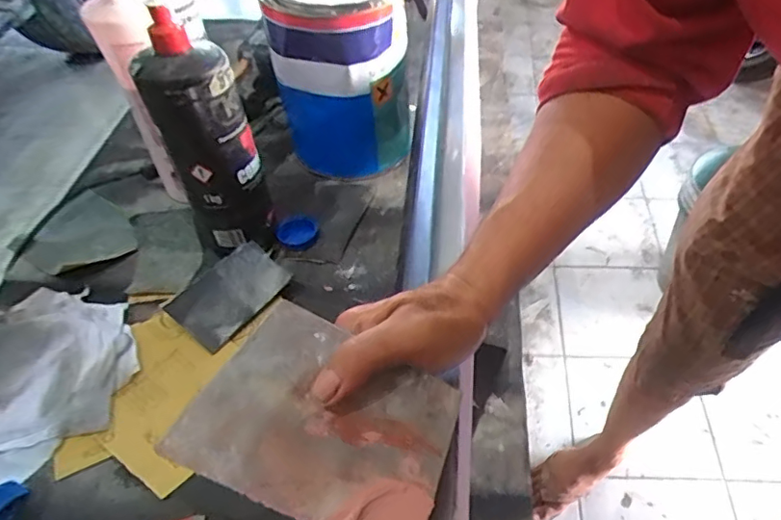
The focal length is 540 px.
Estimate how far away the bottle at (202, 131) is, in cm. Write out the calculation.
Edge pixels: (157, 5), (265, 250)
Actual size: about 27.0 cm
Apparent size = sqrt((265 - 157)^2 + (250 - 5)^2) = 268 px
Depth = focal length * actual size / apparent size = 540 * 27.0 / 268 = 54.4 cm
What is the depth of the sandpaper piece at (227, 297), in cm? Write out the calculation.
Edge pixels: (187, 332), (269, 254)
Actual size: about 11.5 cm
Apparent size = sqrt((269 - 187)^2 + (332 - 254)^2) = 113 px
Depth = focal length * actual size / apparent size = 540 * 11.5 / 113 = 55.0 cm
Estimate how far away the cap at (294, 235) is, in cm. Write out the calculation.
Edge pixels: (275, 233), (319, 233)
Actual size: about 5.1 cm
Apparent size = 319 - 275 = 44 px
Depth = focal length * actual size / apparent size = 540 * 5.1 / 44 = 62.6 cm
